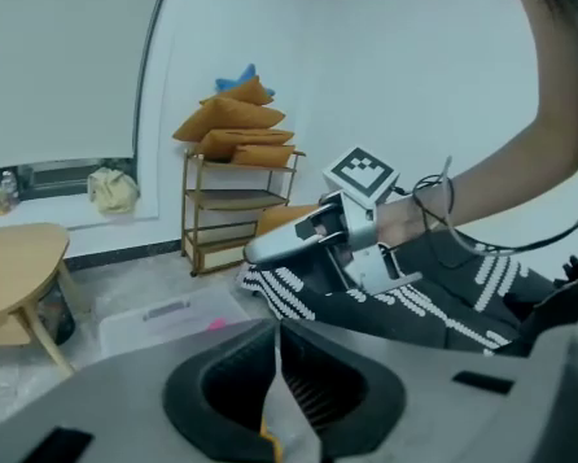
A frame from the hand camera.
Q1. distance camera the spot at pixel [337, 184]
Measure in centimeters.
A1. It's about 19.9 centimeters away.

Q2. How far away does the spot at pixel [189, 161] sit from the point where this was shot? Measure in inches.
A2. It's roughly 42.1 inches from the lens.

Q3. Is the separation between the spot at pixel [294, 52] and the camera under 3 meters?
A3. Yes

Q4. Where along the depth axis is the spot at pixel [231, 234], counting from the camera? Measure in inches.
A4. Somewhere near 57.2 inches.

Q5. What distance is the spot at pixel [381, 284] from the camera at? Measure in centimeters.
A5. Looks like 18.9 centimeters.

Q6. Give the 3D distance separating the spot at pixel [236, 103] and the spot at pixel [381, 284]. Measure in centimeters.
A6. My estimate is 95.9 centimeters.

